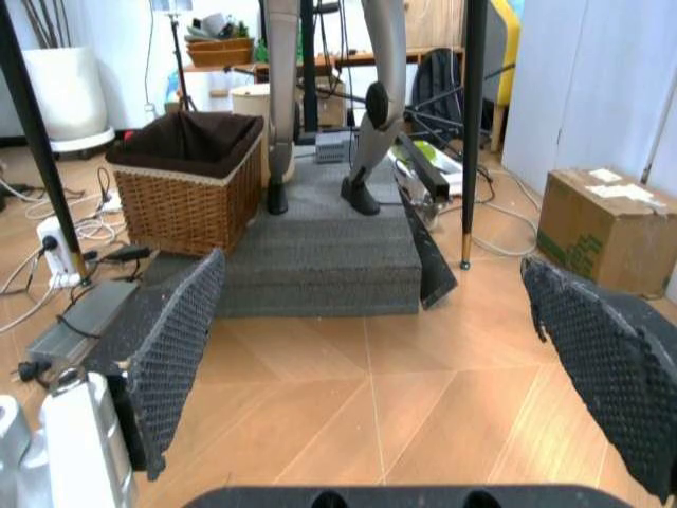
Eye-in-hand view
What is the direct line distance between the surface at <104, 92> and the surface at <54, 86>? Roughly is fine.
42 cm.
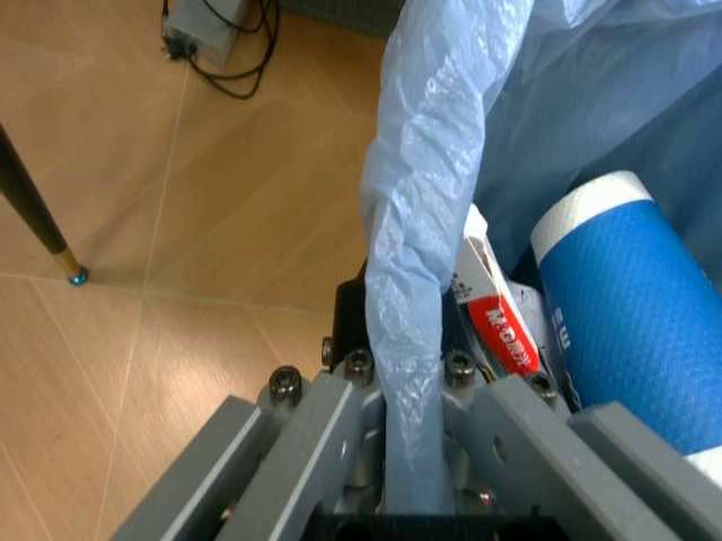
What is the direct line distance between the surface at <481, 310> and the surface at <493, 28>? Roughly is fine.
7 cm.
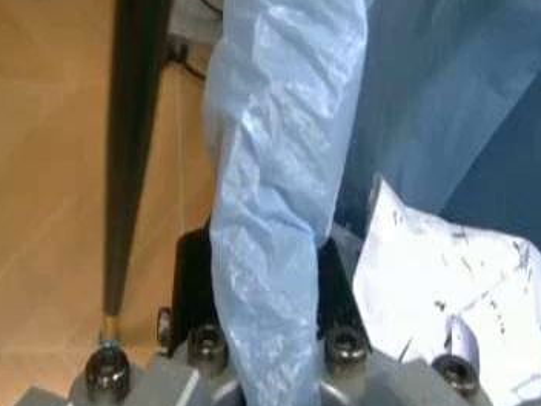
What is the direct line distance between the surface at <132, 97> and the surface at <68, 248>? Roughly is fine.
48 cm.
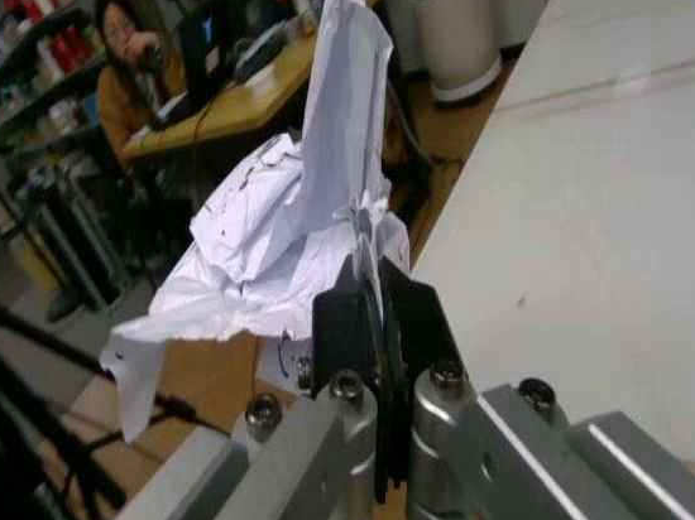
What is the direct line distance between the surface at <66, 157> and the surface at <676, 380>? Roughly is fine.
298 cm.
